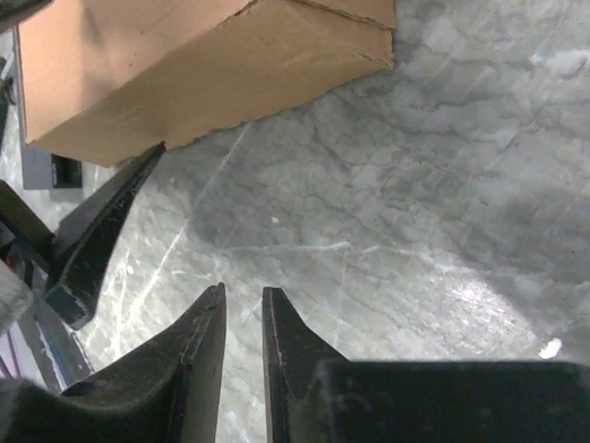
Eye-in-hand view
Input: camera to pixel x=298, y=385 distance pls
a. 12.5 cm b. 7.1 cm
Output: b
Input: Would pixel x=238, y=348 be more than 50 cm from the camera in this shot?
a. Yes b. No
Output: b
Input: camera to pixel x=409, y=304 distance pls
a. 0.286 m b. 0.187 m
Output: b
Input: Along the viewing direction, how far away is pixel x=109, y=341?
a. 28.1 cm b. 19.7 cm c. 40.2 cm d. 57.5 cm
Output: c
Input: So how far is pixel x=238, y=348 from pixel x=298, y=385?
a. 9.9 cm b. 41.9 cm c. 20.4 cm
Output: c
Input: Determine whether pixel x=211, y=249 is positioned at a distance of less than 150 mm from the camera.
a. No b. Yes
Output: a
